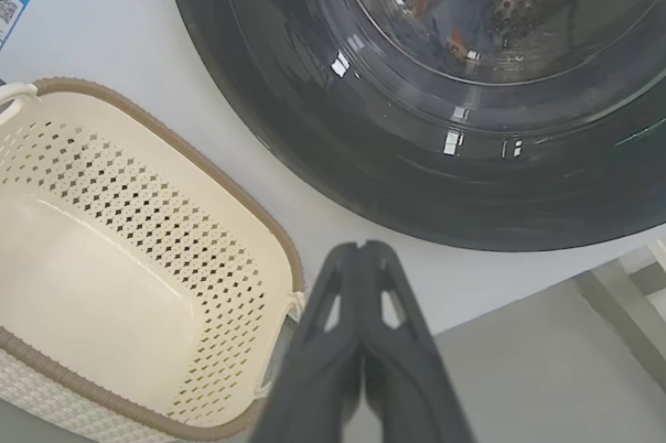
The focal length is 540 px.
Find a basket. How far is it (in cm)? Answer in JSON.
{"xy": [99, 276], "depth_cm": 51.7}
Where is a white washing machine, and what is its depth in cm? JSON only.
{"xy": [522, 11], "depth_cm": 41.4}
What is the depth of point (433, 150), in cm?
44.3
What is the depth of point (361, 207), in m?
0.455
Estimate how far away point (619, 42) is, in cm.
39.4
